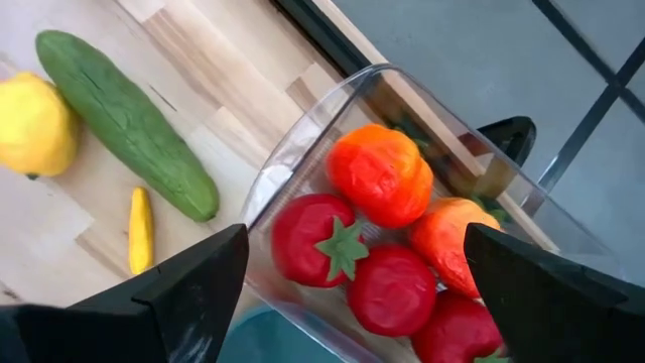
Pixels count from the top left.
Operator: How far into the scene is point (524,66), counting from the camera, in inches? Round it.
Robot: I'd estimate 54 in.
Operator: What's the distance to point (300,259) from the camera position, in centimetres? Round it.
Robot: About 22 cm.
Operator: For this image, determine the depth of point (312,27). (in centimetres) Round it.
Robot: About 28 cm from the camera.
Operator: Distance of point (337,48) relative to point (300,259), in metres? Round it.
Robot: Close to 0.18 m.
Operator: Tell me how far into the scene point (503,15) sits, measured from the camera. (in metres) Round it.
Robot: Roughly 1.36 m from the viewpoint.
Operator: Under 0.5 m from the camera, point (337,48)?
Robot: yes
